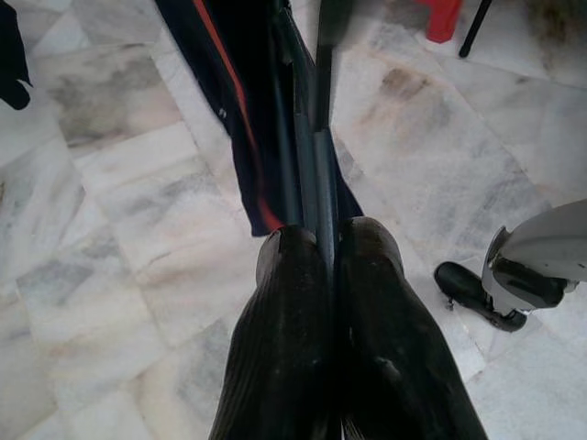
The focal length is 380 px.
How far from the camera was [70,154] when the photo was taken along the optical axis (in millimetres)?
981

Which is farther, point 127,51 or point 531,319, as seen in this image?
point 127,51

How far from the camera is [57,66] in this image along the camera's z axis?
106.3 cm

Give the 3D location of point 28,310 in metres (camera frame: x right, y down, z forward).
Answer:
(-0.644, 0.220, 0.878)

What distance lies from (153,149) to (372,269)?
99.1 cm

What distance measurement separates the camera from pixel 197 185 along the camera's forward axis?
0.92m

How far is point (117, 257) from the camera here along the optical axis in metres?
0.89

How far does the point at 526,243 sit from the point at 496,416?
1.621ft

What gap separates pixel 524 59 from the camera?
37.50 inches

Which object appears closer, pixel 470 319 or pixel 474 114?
pixel 470 319

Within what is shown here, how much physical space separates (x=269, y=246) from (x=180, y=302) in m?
0.82

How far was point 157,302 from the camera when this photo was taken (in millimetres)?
850

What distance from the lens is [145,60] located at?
3.406ft

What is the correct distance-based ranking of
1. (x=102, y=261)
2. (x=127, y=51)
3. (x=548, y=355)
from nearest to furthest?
(x=548, y=355) < (x=102, y=261) < (x=127, y=51)

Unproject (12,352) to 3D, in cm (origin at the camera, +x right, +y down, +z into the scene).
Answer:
(-66.5, 31.2, 85.5)

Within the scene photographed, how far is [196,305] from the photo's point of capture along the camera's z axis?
839 millimetres

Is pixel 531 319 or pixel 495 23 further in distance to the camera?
pixel 495 23

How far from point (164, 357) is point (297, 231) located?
84.5 cm

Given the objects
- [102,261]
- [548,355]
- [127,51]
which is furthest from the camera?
[127,51]

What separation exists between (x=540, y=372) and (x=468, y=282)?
21.6 cm

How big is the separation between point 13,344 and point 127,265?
31.8 centimetres

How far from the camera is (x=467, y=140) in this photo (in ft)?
2.96

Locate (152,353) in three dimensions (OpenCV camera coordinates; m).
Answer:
(-0.324, 0.301, 0.820)
